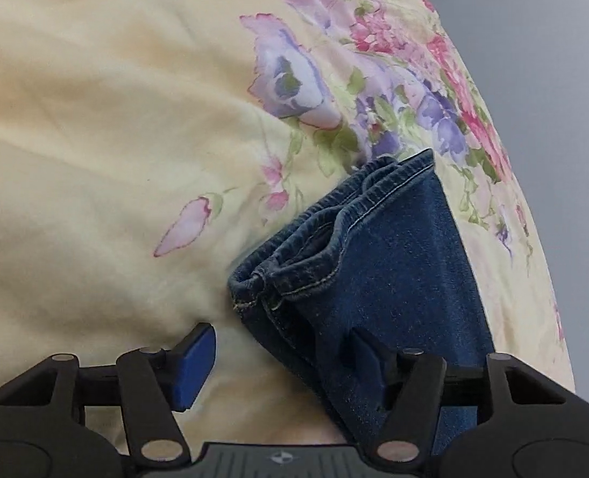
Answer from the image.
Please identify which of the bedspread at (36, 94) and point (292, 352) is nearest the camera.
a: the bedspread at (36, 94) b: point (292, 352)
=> a
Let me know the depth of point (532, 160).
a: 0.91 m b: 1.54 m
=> b
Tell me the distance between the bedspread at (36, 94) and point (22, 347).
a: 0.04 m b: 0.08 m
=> b
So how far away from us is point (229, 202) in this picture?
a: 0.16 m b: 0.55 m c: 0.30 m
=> a
